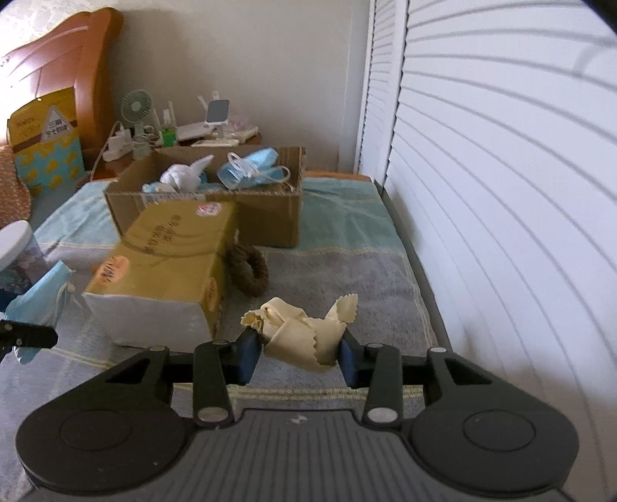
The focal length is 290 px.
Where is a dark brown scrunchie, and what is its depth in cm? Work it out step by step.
Location: (249, 279)
Edge pixels: (241, 244), (255, 296)
Apparent size = √((255 − 241)² + (296 − 244)²) = 54 px
Actual size ≈ 4.6 cm
Depth = focal length × actual size / apparent size = 290 × 4.6 / 54 = 24.7 cm
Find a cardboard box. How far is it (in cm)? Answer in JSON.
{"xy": [268, 209], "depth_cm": 26.9}
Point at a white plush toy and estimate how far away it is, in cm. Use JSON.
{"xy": [181, 177], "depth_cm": 29.8}
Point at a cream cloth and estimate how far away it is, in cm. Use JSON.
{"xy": [300, 340], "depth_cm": 11.7}
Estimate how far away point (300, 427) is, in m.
0.053
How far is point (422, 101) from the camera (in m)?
0.282
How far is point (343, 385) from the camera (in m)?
0.182
